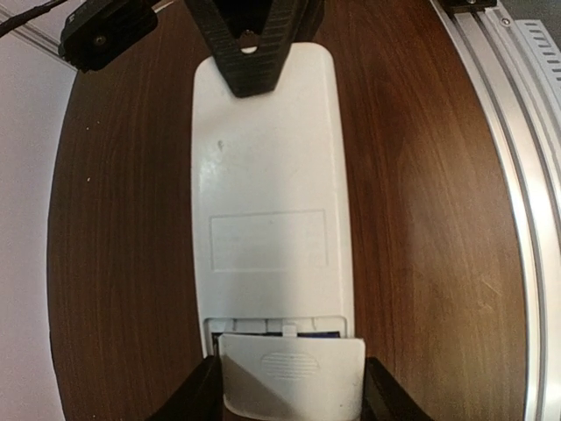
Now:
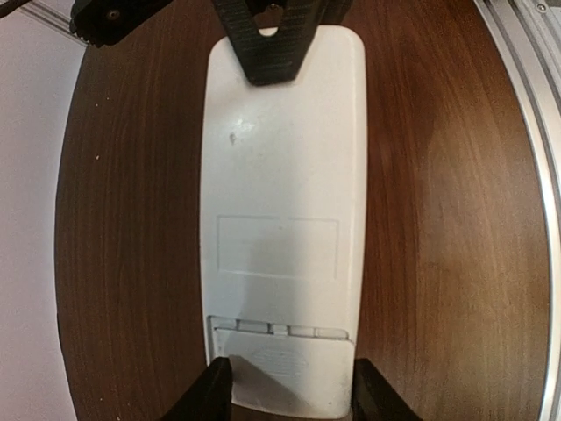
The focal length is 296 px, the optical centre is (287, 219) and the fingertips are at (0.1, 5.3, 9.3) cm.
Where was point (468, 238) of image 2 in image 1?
[439, 243]
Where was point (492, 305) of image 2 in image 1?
[466, 306]
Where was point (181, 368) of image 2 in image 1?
[172, 381]
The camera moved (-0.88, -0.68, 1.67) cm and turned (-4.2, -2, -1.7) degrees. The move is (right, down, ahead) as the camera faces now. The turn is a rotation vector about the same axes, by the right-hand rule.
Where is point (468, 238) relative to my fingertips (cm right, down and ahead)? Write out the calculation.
Match in image 1: (439, 243)
Lens distortion: too large to triangulate
Depth ≈ 20.1 cm
Right of the camera ≈ 14.1 cm
Down from the camera ≈ 1.4 cm
Offset = (right, down, depth) - fingertips = (14.1, 1.4, 20.1) - (0.1, 5.3, 9.3) = (14.0, -3.9, 10.8) cm
If I closed now, would that point be between the fingertips? no
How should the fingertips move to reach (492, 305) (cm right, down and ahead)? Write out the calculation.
Match in image 1: (466, 306)
Lens distortion: too large to triangulate
Depth ≈ 18.7 cm
Right of the camera ≈ 16.0 cm
Down from the camera ≈ 6.7 cm
Offset = (right, down, depth) - fingertips = (16.0, 6.7, 18.7) - (0.1, 5.3, 9.3) = (15.9, 1.4, 9.4) cm
If I closed now, would that point be between the fingertips? no
